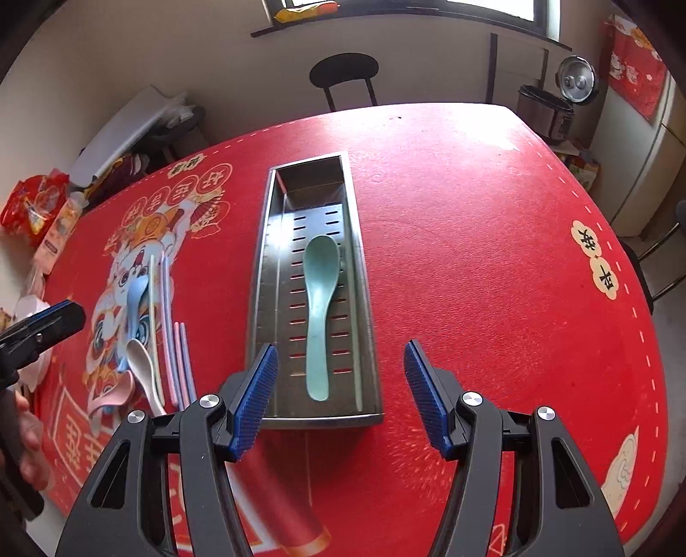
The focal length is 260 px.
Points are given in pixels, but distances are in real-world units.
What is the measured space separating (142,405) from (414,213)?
1.250 ft

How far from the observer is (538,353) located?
18.0 cm

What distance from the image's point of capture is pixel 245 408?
0.077m

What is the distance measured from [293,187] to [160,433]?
31.5 centimetres

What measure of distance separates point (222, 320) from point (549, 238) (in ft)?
1.232

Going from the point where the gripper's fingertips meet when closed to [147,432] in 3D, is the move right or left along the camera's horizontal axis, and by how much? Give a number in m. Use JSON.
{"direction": "left", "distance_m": 0.060}

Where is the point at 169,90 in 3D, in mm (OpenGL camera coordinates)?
(-783, 912, -789)

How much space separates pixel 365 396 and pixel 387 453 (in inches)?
2.00

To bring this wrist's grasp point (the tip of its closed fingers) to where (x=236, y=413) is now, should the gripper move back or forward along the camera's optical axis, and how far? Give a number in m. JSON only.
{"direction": "back", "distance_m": 0.056}

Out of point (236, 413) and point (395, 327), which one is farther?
point (395, 327)

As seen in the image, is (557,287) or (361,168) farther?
(361,168)

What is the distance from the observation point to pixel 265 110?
996 mm

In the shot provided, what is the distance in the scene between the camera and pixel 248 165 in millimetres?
391

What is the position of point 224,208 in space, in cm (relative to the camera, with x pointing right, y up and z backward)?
(-16.1, 10.9, -34.4)

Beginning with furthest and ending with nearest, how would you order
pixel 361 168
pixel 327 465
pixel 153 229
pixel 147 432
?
pixel 153 229 > pixel 361 168 > pixel 327 465 > pixel 147 432

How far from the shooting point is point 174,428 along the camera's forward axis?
65mm

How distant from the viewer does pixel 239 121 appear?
1.024 metres

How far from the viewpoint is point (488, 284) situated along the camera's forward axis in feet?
0.727

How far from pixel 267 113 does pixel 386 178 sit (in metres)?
1.039

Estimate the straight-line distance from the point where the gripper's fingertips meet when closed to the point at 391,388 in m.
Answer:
0.090

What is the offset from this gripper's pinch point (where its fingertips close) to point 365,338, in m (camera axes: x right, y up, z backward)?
(0.019, -0.003, -0.063)

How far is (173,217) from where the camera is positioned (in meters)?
0.367

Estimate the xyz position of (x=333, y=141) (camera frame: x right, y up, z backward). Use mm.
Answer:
(-6, 230, -380)

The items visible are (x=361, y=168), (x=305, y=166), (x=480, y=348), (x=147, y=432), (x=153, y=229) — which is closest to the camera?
(x=147, y=432)

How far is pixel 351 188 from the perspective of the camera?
0.838ft

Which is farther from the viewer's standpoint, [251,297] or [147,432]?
[251,297]

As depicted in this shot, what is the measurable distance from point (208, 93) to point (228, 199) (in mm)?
1000
